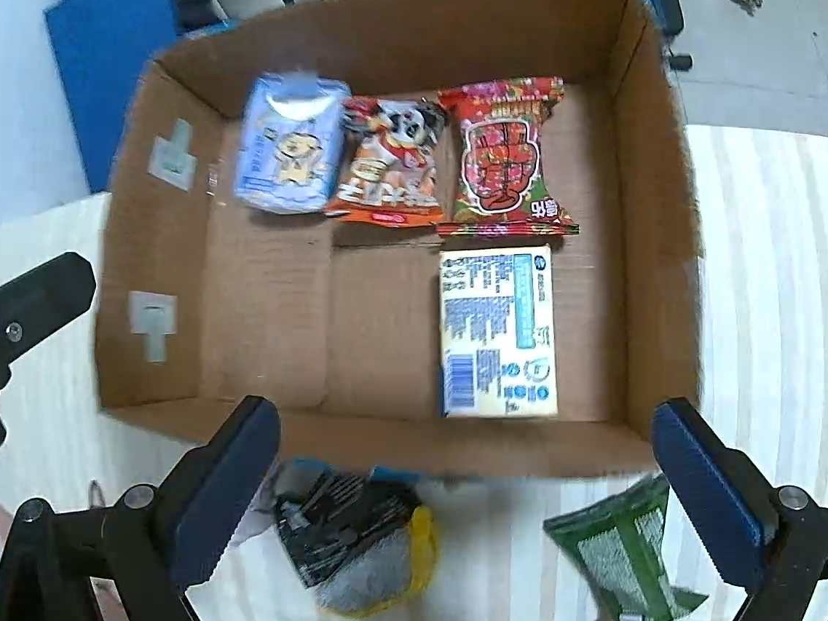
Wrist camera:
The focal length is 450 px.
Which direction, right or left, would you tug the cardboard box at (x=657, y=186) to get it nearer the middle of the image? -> left
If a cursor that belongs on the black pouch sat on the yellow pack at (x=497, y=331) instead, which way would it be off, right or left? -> right
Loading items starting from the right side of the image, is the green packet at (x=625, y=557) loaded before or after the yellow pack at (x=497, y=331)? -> before
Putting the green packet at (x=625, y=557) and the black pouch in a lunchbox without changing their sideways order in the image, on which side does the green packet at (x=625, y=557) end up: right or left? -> right
